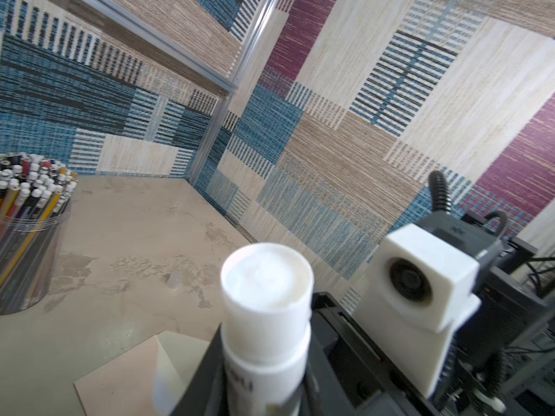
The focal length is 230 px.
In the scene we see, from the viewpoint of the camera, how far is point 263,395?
0.213 feet

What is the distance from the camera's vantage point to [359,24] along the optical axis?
66.0 centimetres

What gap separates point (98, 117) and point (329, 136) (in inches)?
25.22

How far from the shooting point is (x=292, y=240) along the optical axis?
805 mm

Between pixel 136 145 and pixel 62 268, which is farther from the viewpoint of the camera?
pixel 136 145

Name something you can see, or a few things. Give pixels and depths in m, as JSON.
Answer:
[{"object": "pale peach-tan paper envelope", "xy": [117, 378], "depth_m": 0.309}]

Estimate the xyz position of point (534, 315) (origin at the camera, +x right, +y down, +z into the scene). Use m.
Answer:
(0.152, 0.059, 0.149)

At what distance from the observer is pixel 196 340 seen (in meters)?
0.416

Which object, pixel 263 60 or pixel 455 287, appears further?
pixel 263 60

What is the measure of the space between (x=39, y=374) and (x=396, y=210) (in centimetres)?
75.0

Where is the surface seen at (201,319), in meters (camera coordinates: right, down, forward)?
(-0.151, 0.204, 0.456)

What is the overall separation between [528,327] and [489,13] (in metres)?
0.707

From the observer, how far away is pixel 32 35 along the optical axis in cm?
40.4

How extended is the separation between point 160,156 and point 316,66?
0.587 metres

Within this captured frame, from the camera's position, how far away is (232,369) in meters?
0.065

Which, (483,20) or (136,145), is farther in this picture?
(136,145)

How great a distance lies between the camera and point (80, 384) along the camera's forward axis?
0.283 m

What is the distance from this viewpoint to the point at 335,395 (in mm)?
65
